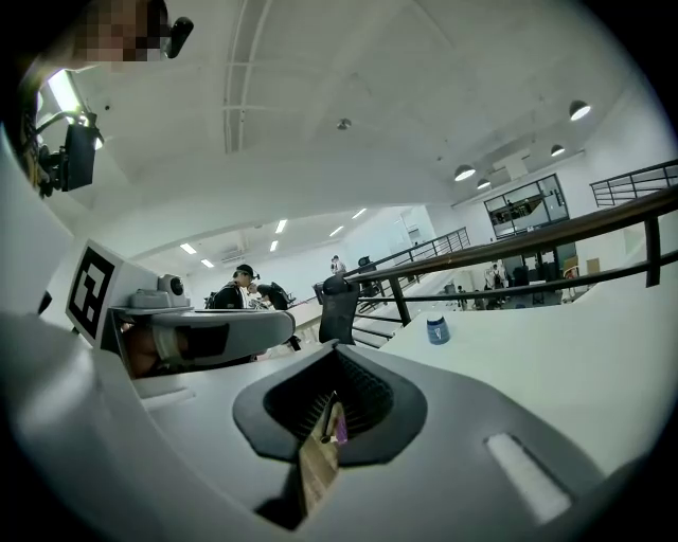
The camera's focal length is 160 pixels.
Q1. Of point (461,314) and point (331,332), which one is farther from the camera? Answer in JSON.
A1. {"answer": "point (331,332)"}

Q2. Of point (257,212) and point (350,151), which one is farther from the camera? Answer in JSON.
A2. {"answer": "point (350,151)"}

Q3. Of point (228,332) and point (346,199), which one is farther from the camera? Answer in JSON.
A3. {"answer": "point (346,199)"}

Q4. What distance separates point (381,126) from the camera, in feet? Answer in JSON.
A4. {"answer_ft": 7.6}

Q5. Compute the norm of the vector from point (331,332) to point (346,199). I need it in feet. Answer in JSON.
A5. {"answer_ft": 8.4}

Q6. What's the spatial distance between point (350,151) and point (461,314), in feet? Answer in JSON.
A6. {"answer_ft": 11.1}

